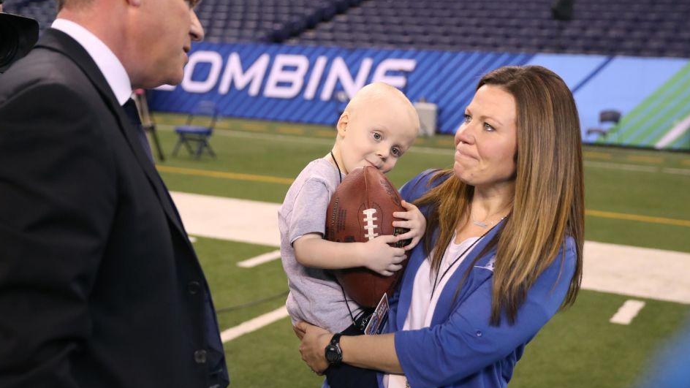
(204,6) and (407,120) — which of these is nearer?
(407,120)

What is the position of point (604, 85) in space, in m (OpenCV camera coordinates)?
(4.45, -1.87, 14.81)

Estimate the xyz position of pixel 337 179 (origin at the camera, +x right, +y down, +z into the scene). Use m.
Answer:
(-0.02, -0.04, 2.33)

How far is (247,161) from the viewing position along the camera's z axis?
11975 millimetres

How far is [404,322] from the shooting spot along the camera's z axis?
7.28 ft

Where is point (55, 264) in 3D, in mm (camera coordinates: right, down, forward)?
(-433, 105, 1288)

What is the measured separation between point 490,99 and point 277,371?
2878mm

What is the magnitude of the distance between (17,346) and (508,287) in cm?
112

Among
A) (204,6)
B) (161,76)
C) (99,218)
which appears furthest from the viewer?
(204,6)

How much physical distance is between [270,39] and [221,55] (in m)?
1.73

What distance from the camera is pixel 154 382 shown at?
147 centimetres

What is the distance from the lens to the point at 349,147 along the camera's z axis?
2.32 metres

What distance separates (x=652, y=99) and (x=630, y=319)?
9.78 metres

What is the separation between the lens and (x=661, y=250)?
24.9 feet

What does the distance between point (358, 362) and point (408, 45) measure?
16217 millimetres

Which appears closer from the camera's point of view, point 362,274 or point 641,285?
point 362,274

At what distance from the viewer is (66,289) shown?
1.31m

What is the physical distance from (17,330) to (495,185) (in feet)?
4.28

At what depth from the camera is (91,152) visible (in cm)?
134

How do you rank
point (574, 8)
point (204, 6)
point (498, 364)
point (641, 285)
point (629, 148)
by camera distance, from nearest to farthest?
point (498, 364) → point (641, 285) → point (629, 148) → point (574, 8) → point (204, 6)

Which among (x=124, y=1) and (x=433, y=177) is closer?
(x=124, y=1)

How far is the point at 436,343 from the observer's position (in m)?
2.04

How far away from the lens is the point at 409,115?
2.33 m
